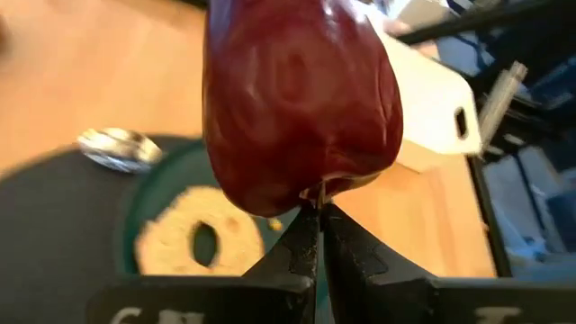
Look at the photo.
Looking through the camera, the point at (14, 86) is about 26.9 cm away.
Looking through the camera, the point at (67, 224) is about 23.6 cm away.
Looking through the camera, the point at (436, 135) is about 40.1 cm away.
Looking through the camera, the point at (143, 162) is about 26.6 cm away.
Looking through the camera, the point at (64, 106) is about 27.8 cm away.
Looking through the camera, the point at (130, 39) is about 33.8 cm away.
